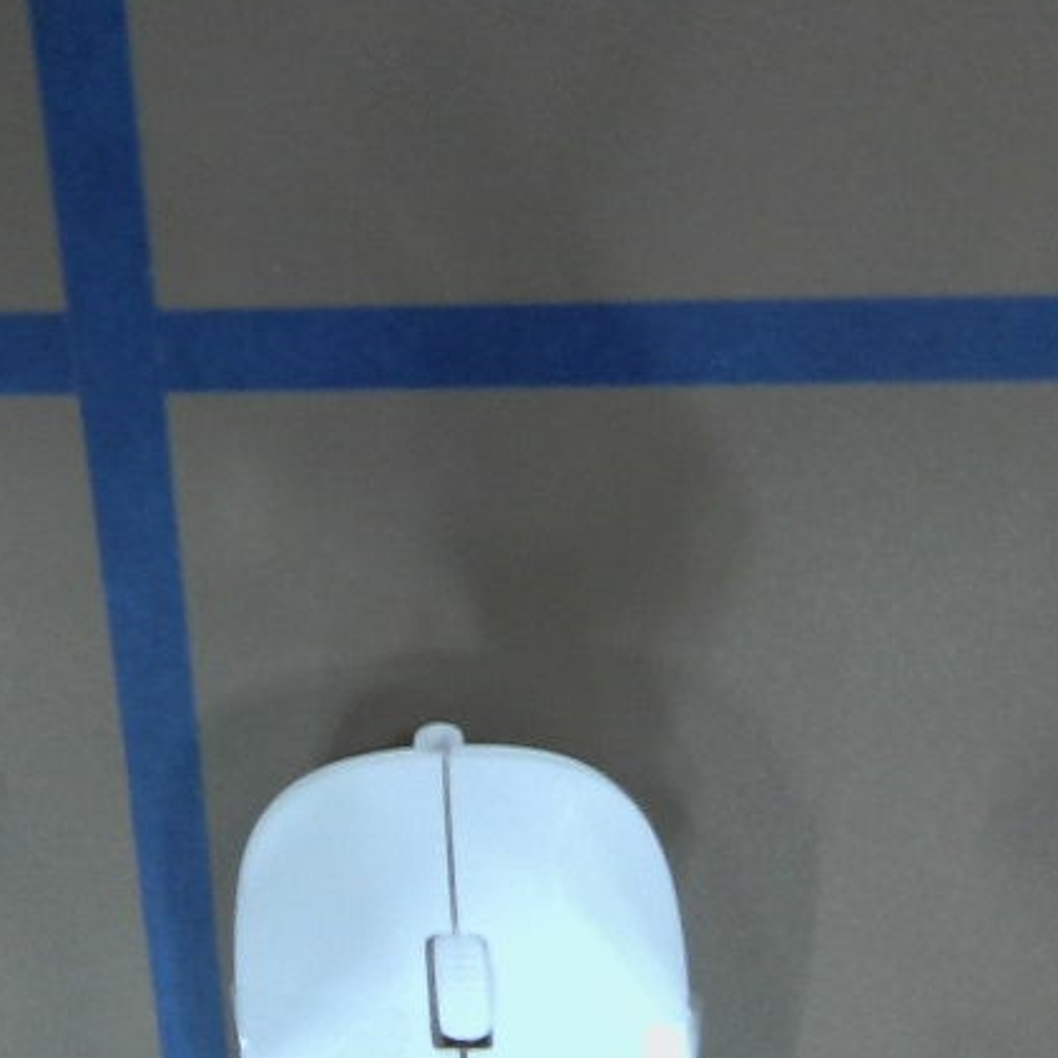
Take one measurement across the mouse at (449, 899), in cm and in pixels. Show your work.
True size: about 5.4 cm
Edges: (237, 899), (677, 899)
Apparent size = 677 - 237 = 440 px
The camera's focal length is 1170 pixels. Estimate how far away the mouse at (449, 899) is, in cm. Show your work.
Distance = focal length * true size / apparent size = 1170 * 5.4 / 440 = 14.4 cm
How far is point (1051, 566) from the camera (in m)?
0.139
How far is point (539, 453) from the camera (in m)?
0.134
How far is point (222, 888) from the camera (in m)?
0.162
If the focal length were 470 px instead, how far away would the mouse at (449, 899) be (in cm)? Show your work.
Distance = focal length * true size / apparent size = 470 * 5.4 / 440 = 5.8 cm
